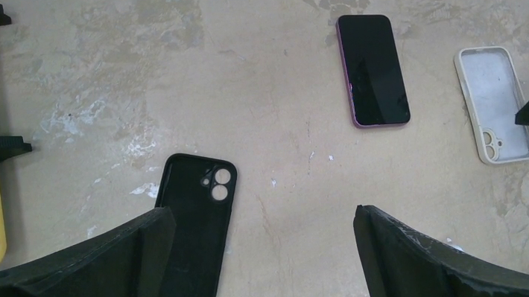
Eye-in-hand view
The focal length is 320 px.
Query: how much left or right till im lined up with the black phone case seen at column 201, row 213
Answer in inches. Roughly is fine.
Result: 3 to the left
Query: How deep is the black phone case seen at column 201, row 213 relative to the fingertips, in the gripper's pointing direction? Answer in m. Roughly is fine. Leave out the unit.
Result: 0.10
